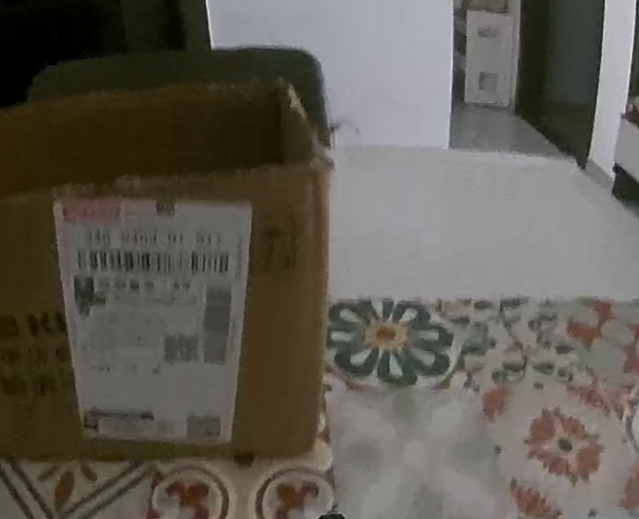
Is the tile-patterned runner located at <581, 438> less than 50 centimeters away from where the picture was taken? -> Yes
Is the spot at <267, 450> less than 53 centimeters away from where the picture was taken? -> Yes
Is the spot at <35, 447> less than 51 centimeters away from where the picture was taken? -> Yes
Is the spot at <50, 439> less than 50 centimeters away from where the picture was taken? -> Yes
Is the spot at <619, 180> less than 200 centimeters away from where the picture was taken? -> No
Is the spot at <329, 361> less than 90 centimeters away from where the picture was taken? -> Yes
